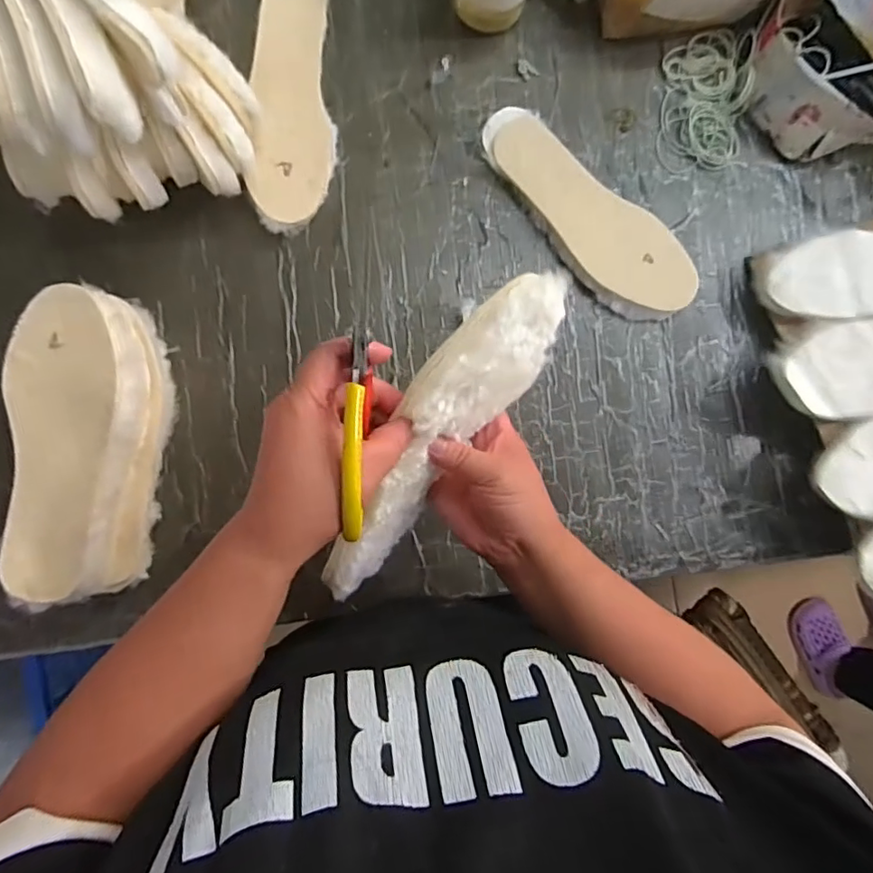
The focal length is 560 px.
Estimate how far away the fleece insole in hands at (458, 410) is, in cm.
36.9
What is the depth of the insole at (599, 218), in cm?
57.1
